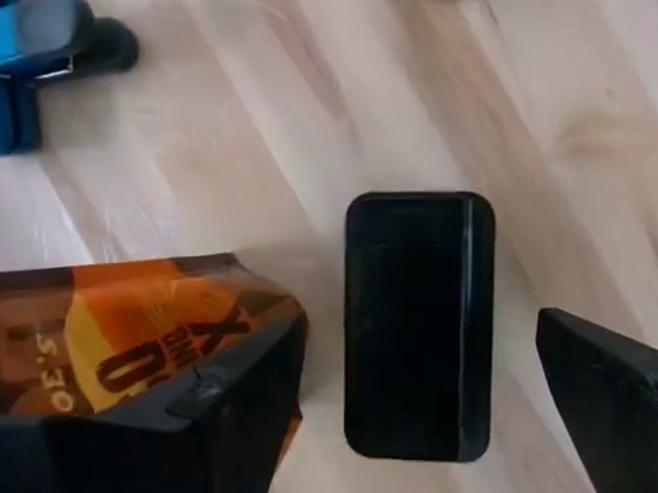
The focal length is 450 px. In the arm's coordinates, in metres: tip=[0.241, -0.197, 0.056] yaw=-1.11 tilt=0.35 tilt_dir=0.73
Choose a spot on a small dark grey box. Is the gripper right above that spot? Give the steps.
Small dark grey box: at (418, 322)
Going straight down, the gripper lands at: (423, 327)
Gap right in the image ≈ -0.001 m
Gap up in the image ≈ 0.004 m
Image right, in the arm's axes = (cos(yaw), sin(yaw)) = (cos(-1.11), sin(-1.11)) = (0.445, -0.896)
Image up, in the arm's axes = (-sin(yaw), cos(yaw)) = (0.896, 0.445)
Move = gap right × image right + gap up × image up = -0.001 × (0.445, -0.896) + 0.004 × (0.896, 0.445) = (0.003, 0.003) m
New position = tip + move = (0.241, -0.197) + (0.003, 0.003) = (0.244, -0.194) m
Distance to move = √(0.003² + 0.003²) = 0.004 m
Lined up (within 0.02 m)? 0.004 < 0.02, so yes
